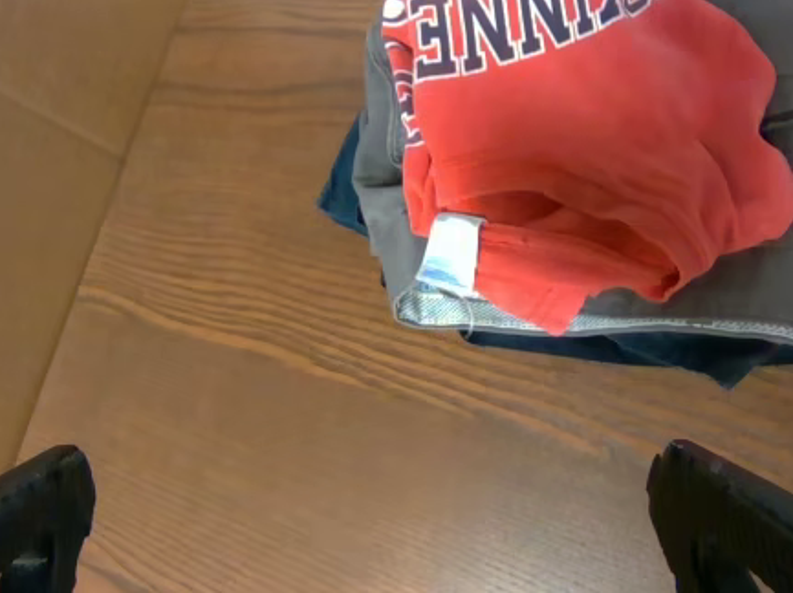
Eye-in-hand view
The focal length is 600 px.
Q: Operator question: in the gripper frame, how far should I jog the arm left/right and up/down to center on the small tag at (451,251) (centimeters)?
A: Right by 3.7cm, down by 4.6cm.
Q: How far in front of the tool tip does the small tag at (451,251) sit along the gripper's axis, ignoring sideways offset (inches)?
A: 7.3in.
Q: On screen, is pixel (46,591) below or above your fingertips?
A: Below.
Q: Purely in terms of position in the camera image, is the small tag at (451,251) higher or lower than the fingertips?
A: Higher.
